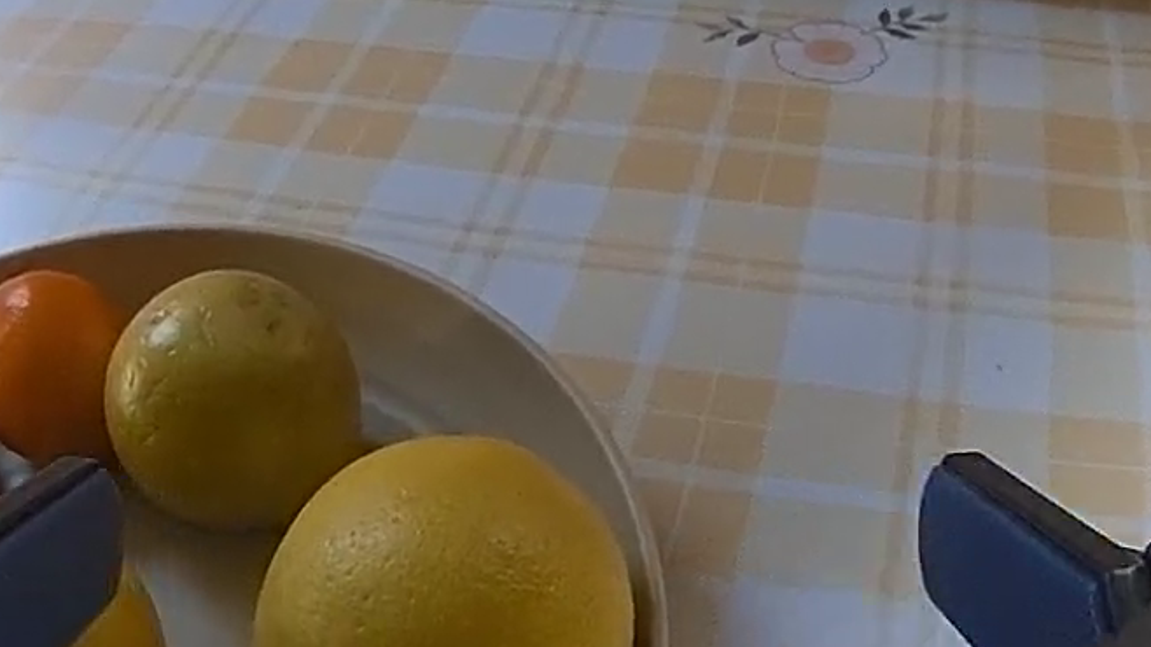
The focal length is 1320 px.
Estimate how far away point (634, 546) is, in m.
0.210
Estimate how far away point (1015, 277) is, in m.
0.290
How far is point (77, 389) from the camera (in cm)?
23.3
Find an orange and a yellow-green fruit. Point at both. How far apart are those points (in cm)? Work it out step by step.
Orange: at (42, 333), depth ≈ 23.4 cm
Yellow-green fruit: at (441, 625), depth ≈ 17.1 cm
Difference in the image plane ≈ 8.5 cm
Depth difference = 23.4 - 17.1 = 6.3 cm
Distance = sqrt(difference in the image plane^2 + depth difference^2) = sqrt(8.5^2 + 6.3^2) = 10.6 cm
